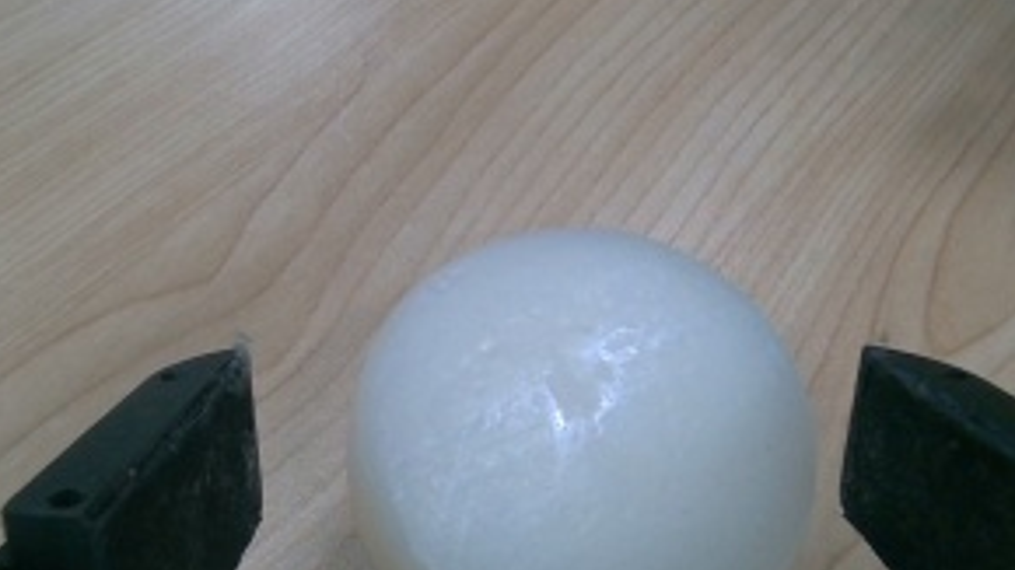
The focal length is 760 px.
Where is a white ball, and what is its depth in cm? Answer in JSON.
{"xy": [582, 442], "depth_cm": 9.6}
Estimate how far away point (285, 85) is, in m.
0.176
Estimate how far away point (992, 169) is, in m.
0.160
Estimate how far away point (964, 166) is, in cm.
16.1
